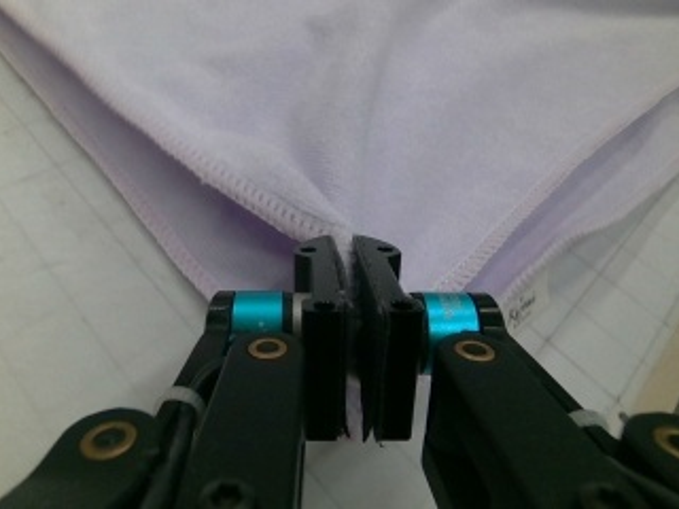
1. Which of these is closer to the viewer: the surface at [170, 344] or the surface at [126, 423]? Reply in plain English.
Closer: the surface at [126, 423]
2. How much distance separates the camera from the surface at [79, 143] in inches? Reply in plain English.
About 5.6 inches from the camera.
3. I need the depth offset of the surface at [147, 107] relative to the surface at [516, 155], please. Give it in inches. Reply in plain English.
Looks like -1.6 inches.
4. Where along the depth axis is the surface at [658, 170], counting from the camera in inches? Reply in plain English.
It's 8.0 inches away.
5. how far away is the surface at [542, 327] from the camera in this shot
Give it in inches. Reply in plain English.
5.7 inches from the camera.
